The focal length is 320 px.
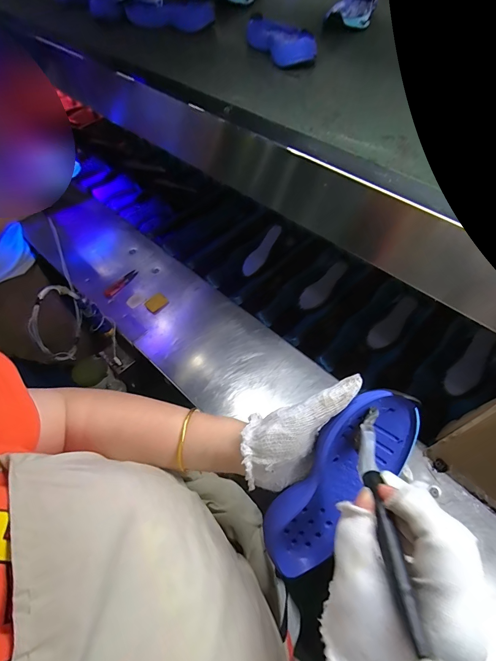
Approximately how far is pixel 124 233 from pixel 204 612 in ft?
3.077

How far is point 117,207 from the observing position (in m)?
1.110

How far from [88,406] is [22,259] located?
88.1 cm

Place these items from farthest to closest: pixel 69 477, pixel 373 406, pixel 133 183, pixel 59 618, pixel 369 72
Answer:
pixel 133 183
pixel 369 72
pixel 373 406
pixel 69 477
pixel 59 618

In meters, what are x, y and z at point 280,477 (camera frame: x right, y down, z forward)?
(0.030, 0.137, 0.298)

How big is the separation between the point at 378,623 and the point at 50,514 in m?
0.189

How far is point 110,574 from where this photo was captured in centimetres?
17.5

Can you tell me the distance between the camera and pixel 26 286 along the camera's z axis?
0.959 metres

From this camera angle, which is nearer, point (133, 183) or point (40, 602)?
point (40, 602)

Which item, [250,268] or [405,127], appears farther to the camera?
[250,268]

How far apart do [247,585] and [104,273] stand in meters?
0.810

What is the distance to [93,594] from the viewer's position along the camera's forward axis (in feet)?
0.533

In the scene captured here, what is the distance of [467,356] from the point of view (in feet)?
2.281

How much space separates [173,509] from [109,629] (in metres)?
0.089

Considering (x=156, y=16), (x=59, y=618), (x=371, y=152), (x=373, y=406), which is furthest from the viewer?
(x=156, y=16)

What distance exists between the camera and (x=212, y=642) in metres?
0.193

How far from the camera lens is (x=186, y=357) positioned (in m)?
0.721

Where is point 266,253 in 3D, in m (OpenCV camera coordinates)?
(0.054, -0.223, 0.908)

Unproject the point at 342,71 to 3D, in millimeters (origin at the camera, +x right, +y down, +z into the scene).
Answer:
(153, -417, 497)

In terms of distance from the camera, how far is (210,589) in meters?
0.220

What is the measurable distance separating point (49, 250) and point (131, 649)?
1.069m

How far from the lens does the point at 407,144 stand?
0.378 metres

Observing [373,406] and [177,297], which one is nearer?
[373,406]
